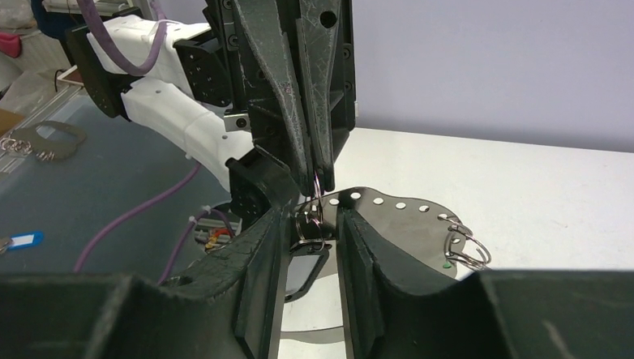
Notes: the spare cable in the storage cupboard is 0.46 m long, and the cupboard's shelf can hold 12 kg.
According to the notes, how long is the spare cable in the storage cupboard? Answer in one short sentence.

The spare cable is 0.46 m long.

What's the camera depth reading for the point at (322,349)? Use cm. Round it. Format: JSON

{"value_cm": 40}

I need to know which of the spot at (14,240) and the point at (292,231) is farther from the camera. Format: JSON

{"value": "spot at (14,240)"}

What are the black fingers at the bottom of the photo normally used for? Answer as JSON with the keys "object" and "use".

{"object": "black gripper fingers", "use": "grasping and holding things"}

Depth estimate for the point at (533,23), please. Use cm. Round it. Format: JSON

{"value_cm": 52}

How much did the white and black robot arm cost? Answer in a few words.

Can't tell from the photo

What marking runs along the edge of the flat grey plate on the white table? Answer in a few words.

A row of round holes

